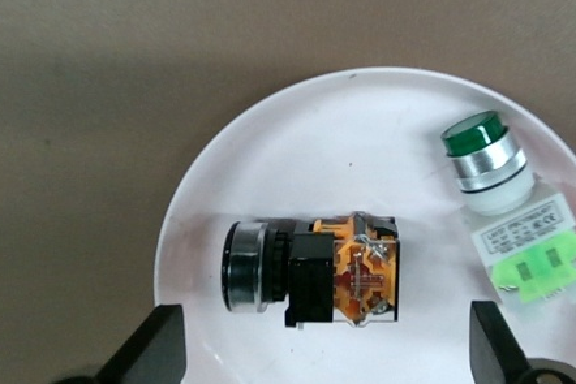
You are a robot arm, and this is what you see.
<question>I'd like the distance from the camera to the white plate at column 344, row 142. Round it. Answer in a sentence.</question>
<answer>The white plate at column 344, row 142 sits about 8 inches away.</answer>
